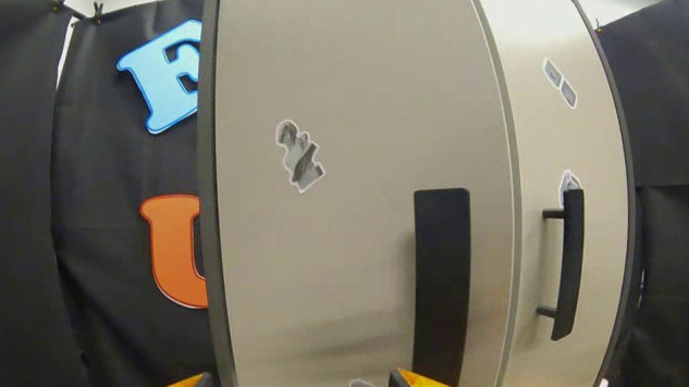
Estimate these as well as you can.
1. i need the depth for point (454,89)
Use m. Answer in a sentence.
The camera sees point (454,89) at a depth of 0.203m.
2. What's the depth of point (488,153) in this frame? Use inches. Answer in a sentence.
The estimated depth of point (488,153) from the camera is 7.7in.
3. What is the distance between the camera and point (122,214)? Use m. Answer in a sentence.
The camera sees point (122,214) at a depth of 0.719m.
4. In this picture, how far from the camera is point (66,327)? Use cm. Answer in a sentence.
The z-distance from the camera to point (66,327) is 58.1cm.
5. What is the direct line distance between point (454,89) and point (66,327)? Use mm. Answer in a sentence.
distance from point (454,89) to point (66,327) is roughly 933mm
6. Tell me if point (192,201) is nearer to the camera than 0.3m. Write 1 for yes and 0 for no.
0
